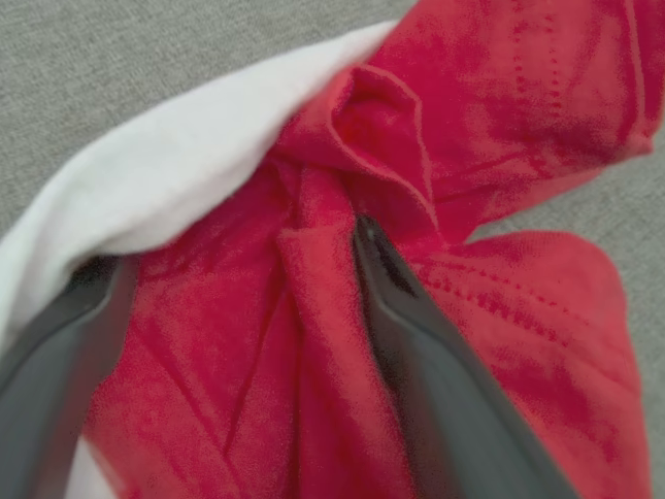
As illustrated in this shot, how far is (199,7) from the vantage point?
139 mm

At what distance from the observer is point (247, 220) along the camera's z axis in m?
0.107

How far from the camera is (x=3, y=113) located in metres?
0.108

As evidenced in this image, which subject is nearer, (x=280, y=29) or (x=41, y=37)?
(x=41, y=37)

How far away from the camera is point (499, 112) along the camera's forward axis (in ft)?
0.377

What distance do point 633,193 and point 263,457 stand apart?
127 mm

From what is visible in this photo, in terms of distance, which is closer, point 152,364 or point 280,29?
point 152,364

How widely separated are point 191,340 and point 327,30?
4.03 inches

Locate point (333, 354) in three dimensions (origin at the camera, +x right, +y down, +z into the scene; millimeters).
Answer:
(0, 17, 88)

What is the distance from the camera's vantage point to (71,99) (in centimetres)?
11.5

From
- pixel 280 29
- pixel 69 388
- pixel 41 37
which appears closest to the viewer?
pixel 69 388

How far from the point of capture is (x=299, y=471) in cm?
9.0

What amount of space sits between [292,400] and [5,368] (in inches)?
2.01

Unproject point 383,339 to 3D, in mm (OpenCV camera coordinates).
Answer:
(8, 14, 86)

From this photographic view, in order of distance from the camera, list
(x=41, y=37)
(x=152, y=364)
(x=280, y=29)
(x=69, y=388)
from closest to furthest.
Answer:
1. (x=69, y=388)
2. (x=152, y=364)
3. (x=41, y=37)
4. (x=280, y=29)

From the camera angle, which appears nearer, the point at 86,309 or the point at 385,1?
the point at 86,309

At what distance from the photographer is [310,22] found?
149 millimetres

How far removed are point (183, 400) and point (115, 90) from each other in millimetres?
80

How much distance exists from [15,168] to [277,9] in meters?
0.090

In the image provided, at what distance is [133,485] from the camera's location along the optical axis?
0.275 ft

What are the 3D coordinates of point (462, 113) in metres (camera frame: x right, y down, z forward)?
(0.027, -0.030, 0.114)

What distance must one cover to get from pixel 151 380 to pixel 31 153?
0.203ft

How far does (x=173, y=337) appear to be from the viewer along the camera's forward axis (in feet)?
0.315
